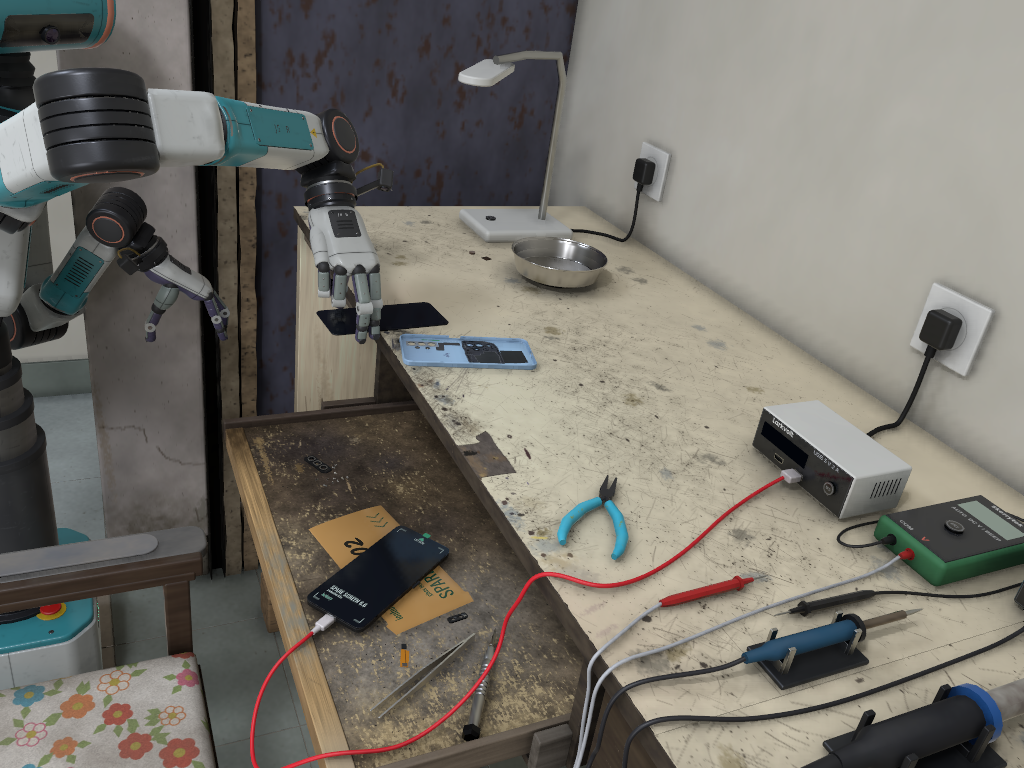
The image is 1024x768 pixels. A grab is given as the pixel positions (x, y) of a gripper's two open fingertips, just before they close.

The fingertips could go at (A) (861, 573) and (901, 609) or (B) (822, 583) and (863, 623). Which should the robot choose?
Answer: B

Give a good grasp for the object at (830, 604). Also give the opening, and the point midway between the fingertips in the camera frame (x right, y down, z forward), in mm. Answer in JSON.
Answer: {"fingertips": [[827, 591], [851, 616]], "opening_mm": 31, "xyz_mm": [280, 189, 745]}

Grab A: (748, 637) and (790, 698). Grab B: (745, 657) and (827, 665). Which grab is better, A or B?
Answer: A

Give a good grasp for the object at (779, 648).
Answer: [[748, 638], [826, 685]]

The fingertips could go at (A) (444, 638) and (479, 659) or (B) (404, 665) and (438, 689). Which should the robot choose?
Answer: B

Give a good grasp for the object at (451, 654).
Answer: [[414, 665], [440, 684]]

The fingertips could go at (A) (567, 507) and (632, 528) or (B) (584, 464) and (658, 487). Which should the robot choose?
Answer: A

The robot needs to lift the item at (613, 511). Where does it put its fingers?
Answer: [[564, 505], [634, 524]]

